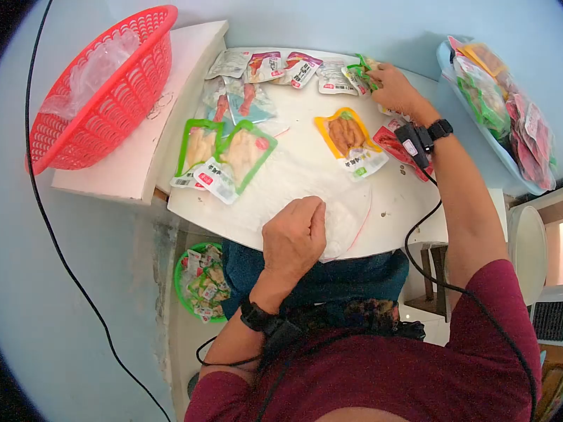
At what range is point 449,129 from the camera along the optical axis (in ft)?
0.75

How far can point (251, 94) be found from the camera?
36.3 centimetres

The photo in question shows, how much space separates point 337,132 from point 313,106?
75 millimetres

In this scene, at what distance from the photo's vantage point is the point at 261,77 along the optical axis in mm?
381

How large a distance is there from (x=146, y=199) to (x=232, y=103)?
0.761ft

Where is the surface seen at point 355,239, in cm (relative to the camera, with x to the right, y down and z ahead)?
(11.4, 4.4, 31.8)

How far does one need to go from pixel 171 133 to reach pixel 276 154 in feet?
0.58

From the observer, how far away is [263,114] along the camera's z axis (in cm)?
36.6

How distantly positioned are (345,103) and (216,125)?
25.0 centimetres

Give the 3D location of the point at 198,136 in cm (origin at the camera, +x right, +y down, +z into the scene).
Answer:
(-14.9, -13.1, 35.1)

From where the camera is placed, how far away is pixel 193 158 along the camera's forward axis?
1.150 feet

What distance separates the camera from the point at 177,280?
0.81 meters

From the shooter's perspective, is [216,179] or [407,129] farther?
[216,179]

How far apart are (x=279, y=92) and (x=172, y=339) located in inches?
41.13

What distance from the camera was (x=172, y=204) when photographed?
13.15 inches

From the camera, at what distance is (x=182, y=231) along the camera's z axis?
2.959ft

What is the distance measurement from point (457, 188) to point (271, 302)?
0.989ft

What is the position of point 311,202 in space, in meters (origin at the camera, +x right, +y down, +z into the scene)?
(0.040, -0.012, 0.291)

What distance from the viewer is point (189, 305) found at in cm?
76.8
